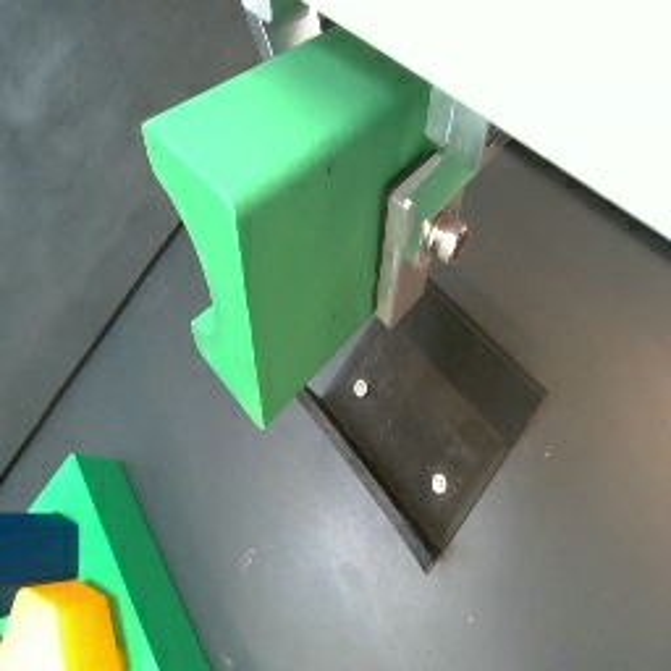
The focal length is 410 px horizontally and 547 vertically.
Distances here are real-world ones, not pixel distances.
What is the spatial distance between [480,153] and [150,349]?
0.36 metres

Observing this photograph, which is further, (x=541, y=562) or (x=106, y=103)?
(x=106, y=103)

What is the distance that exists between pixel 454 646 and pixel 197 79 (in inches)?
16.16

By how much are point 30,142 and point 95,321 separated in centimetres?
12.9

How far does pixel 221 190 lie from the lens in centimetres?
8.4

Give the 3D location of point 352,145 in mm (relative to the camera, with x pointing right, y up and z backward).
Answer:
(6, 36, -101)

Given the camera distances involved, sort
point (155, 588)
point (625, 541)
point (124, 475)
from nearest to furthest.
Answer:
1. point (625, 541)
2. point (155, 588)
3. point (124, 475)

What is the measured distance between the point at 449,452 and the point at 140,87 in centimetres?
35.7

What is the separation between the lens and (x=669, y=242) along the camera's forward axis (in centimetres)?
27.8

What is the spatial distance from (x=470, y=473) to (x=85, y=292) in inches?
14.46

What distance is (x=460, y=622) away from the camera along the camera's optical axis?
0.26 meters

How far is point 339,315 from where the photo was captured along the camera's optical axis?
0.13 meters

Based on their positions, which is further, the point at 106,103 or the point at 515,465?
the point at 106,103

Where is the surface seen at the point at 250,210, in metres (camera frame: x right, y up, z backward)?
(-0.016, 0.020, -0.085)

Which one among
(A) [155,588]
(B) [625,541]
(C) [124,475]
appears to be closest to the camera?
(B) [625,541]

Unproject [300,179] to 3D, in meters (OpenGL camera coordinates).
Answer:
(-0.006, 0.027, -0.092)

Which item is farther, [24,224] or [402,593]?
[24,224]

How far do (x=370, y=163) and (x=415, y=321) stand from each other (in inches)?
7.89

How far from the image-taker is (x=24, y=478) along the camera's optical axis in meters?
0.40

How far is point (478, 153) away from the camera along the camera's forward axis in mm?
106

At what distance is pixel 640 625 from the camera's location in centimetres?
23.6

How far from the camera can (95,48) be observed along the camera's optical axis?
35.7 centimetres

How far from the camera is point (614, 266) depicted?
0.28 m
